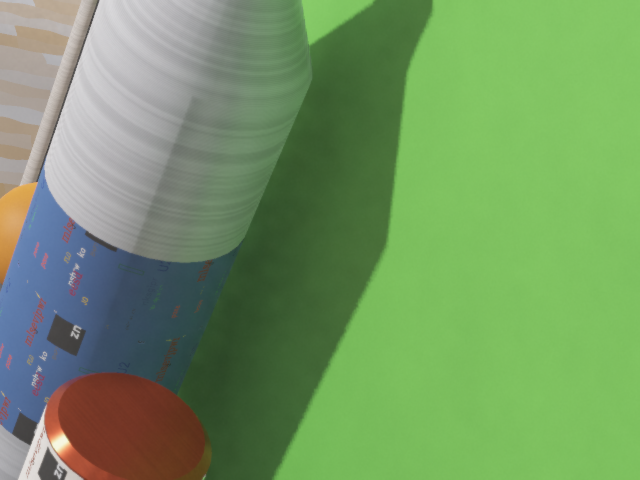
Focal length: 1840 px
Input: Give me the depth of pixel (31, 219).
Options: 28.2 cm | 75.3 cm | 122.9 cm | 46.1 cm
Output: 75.3 cm
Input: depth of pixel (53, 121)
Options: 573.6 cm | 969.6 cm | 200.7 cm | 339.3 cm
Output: 200.7 cm
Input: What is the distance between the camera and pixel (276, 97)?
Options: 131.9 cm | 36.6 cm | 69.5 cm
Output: 69.5 cm
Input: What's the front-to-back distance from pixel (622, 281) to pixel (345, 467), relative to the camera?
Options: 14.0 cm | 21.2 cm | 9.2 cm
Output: 14.0 cm
